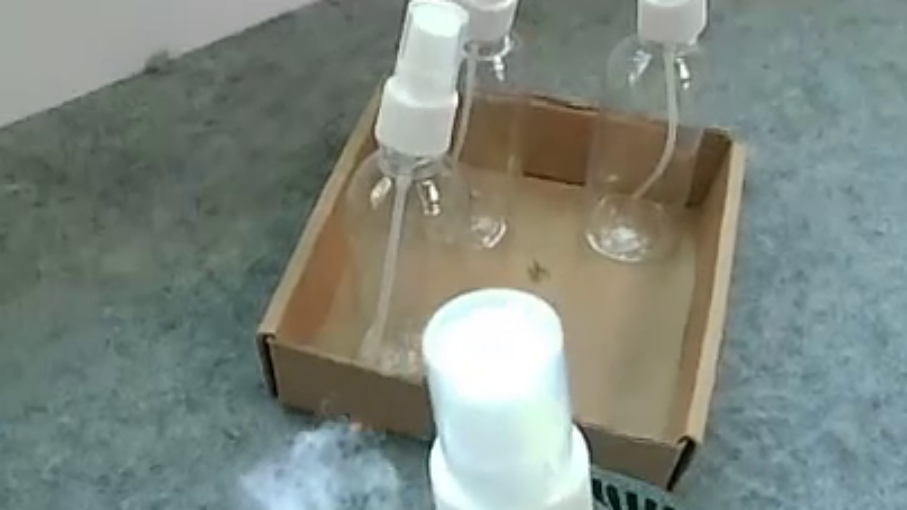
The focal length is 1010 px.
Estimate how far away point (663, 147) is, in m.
0.40
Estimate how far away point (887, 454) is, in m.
0.37
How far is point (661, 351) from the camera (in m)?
0.40
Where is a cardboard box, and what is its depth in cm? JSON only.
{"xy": [643, 324], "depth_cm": 40.6}
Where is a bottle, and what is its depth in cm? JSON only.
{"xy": [643, 151], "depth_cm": 40.1}
